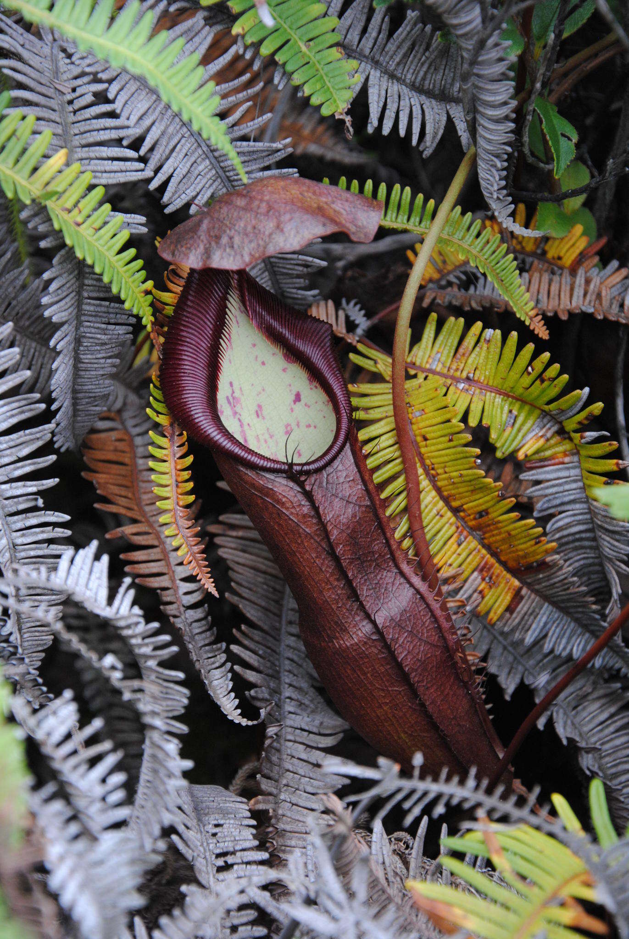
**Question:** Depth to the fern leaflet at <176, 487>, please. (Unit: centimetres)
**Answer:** 22.1cm

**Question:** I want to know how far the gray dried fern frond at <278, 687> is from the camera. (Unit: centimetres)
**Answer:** 24.4cm

